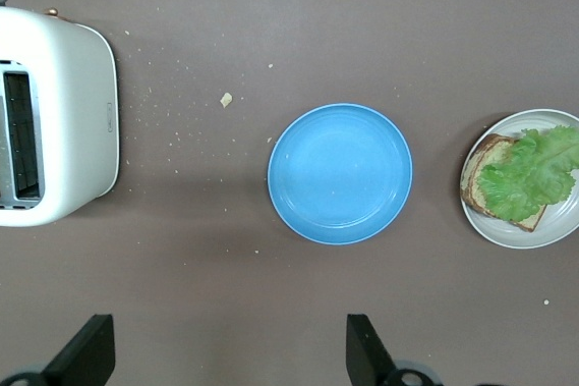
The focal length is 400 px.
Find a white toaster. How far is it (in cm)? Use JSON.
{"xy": [46, 67], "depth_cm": 38.0}
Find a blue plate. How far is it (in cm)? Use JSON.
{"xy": [340, 163], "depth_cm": 55.4}
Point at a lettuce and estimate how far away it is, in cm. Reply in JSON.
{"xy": [532, 178], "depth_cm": 51.6}
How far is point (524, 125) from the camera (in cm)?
54.6
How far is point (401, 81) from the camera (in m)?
0.538
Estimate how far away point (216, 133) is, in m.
0.552
